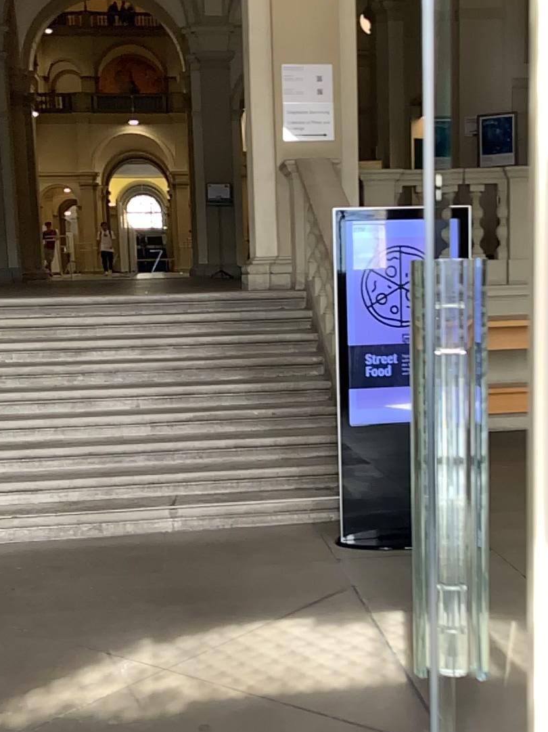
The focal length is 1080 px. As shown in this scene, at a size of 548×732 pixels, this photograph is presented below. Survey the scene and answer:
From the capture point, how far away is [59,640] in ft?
14.5

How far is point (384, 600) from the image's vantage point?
16.0 ft

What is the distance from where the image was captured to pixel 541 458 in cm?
162

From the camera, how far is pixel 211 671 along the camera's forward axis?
4.06 meters

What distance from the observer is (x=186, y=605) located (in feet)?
15.8

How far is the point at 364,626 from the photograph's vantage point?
4519 mm
